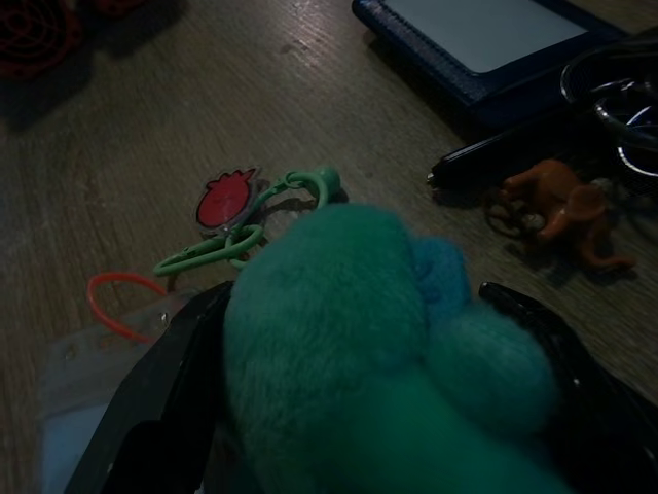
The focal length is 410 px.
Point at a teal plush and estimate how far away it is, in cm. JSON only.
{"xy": [375, 381], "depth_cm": 6.9}
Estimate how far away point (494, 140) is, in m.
0.13
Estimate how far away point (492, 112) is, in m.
0.14
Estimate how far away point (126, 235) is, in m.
0.17
